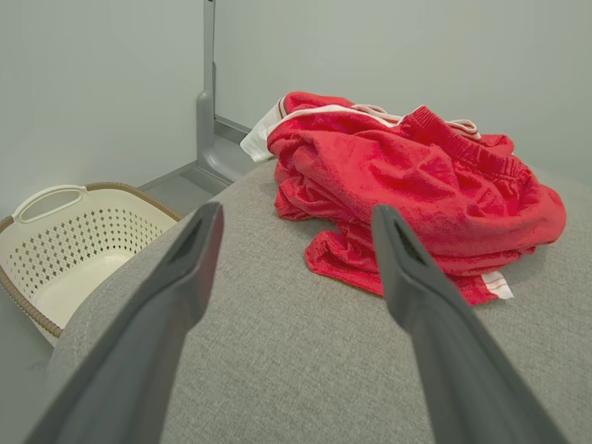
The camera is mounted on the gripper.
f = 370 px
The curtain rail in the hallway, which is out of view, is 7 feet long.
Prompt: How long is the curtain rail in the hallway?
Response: 7 feet

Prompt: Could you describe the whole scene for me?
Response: A crumpled piece of red fabric with white trim lies on a grey, textured surface, with two dark gripper fingers reaching in from the bottom of the view. To the left, a cream container with small holes and a brown rim sits lower down. Pale grey panels stand in the background.

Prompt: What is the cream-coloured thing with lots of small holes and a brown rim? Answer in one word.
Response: Basket

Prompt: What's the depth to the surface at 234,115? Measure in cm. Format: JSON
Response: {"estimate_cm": 106.9}

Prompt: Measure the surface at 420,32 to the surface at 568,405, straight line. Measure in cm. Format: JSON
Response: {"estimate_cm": 70.7}

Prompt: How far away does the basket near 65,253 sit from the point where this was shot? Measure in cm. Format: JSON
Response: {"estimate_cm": 67.0}

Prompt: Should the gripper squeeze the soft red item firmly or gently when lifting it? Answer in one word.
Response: Gently

